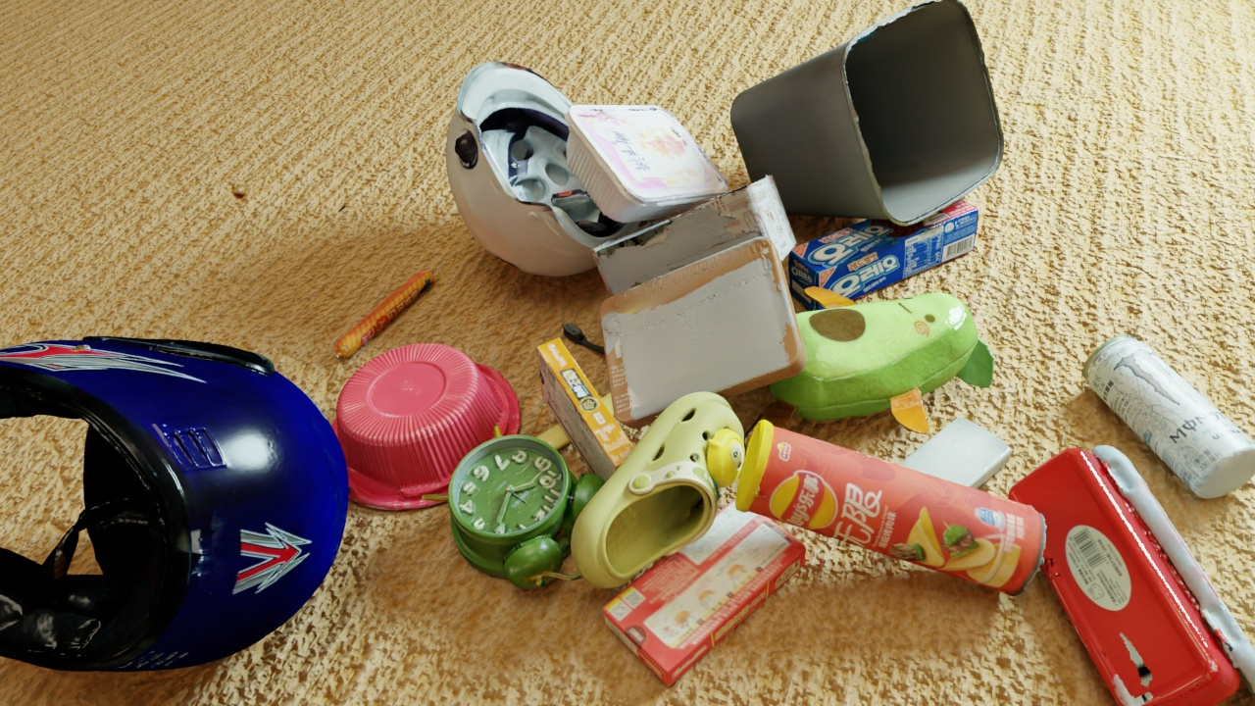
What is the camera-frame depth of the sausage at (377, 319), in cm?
101.2
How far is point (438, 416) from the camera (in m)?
0.824
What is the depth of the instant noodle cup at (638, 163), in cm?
96.1
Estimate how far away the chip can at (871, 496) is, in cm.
67.3
